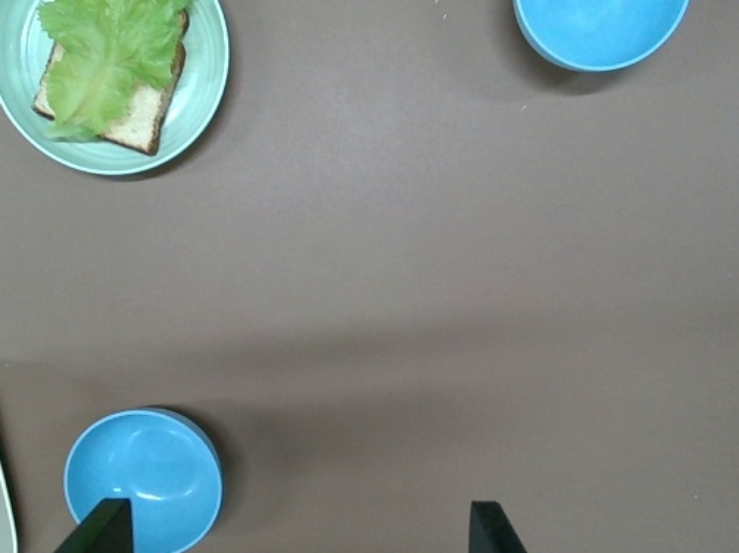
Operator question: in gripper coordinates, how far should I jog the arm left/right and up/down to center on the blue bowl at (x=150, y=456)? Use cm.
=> left by 16.6 cm, down by 11.7 cm
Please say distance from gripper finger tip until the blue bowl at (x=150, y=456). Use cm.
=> 40.8 cm
